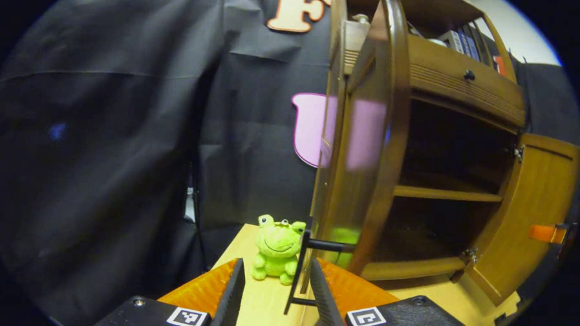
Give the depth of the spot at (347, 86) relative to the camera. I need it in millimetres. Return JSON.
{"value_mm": 336}
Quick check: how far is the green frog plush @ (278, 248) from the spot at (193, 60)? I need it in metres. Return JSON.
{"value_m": 0.615}
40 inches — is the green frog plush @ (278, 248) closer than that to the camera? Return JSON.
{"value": true}
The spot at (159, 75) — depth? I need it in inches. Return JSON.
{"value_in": 14.8}
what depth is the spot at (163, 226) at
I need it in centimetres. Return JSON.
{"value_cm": 50.5}
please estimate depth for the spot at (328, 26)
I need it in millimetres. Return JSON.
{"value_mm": 628}
